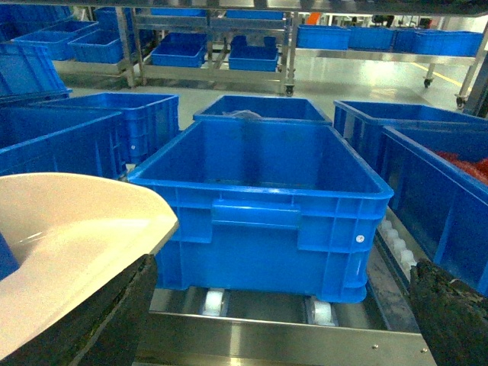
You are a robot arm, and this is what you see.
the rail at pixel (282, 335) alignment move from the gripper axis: right by 2.7 centimeters / down by 25.9 centimeters
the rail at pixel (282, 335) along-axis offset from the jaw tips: 14.7 centimeters
